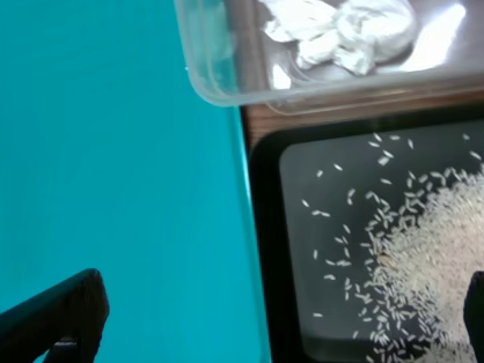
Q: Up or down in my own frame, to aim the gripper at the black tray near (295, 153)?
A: down
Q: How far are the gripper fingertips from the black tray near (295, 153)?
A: 189mm
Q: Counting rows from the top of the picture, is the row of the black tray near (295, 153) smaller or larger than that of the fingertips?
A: smaller
